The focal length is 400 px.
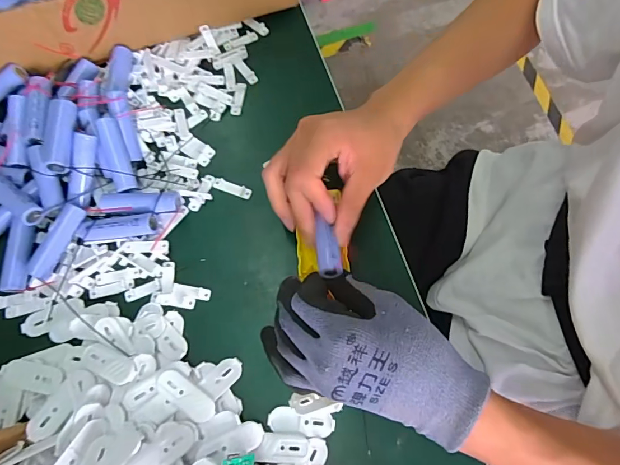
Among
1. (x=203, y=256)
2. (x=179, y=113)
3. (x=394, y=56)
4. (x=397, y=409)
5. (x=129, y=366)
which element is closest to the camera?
(x=397, y=409)

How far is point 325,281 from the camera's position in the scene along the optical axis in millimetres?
305

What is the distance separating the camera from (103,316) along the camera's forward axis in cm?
33.4

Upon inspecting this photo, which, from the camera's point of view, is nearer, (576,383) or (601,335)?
(601,335)

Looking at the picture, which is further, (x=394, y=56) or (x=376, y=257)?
(x=394, y=56)

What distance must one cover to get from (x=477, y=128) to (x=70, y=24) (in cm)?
113.5

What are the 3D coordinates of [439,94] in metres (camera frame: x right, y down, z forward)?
(0.116, -0.123, 0.356)

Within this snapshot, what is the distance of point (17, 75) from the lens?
1.249 feet

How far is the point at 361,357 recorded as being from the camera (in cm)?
24.5

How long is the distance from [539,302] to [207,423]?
322 millimetres

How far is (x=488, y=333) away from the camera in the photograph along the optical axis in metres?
0.407

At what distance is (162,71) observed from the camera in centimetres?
41.4

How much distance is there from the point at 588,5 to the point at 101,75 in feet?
1.441

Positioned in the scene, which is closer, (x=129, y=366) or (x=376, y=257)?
(x=129, y=366)

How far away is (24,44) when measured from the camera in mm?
372

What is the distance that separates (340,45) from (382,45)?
0.149 m

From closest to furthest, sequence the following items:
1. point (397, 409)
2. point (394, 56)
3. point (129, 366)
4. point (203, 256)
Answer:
point (397, 409)
point (129, 366)
point (203, 256)
point (394, 56)

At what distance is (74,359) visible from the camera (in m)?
0.323

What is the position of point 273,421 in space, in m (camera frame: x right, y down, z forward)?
(-0.028, 0.146, 0.312)

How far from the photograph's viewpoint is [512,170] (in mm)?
453

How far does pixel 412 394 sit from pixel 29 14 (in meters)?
0.426

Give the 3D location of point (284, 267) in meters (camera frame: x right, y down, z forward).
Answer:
(-0.022, 0.031, 0.353)

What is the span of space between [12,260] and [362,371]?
0.986ft
